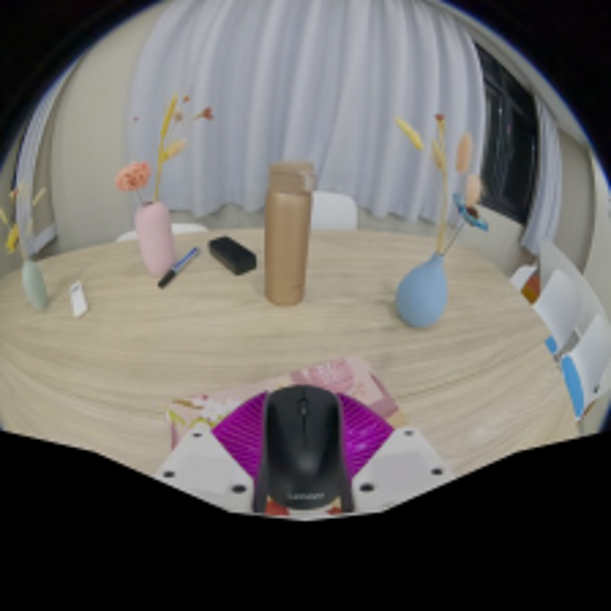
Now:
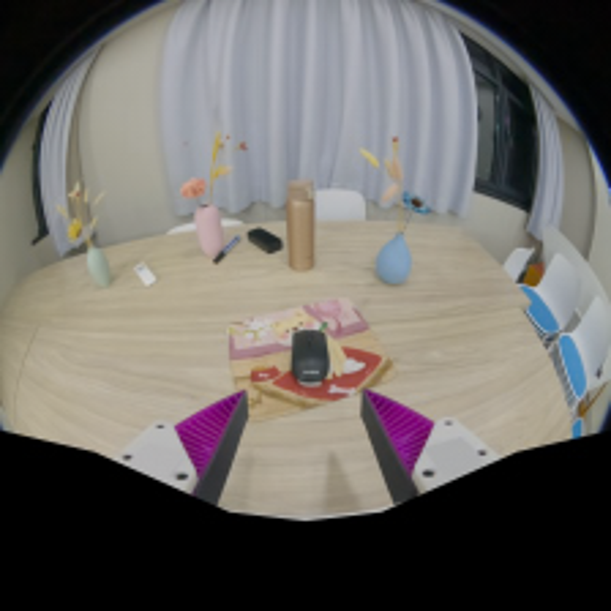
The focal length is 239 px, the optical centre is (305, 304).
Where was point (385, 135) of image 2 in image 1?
[386, 132]
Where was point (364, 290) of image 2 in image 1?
[381, 339]
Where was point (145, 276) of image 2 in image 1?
[77, 302]
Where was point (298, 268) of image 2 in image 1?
[280, 301]
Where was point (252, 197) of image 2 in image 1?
[223, 198]
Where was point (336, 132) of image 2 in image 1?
[329, 125]
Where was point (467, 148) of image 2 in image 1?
[472, 155]
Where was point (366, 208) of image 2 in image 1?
[358, 217]
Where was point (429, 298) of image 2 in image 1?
[463, 345]
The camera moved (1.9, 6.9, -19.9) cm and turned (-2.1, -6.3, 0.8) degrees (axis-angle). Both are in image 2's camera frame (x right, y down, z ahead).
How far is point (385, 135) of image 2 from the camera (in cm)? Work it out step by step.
In image 1: (386, 132)
Lens distortion: too large to triangulate
Depth ~ 86.9 cm
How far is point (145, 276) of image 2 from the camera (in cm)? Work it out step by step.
In image 1: (77, 302)
Lens distortion: too large to triangulate
Depth ~ 55.5 cm
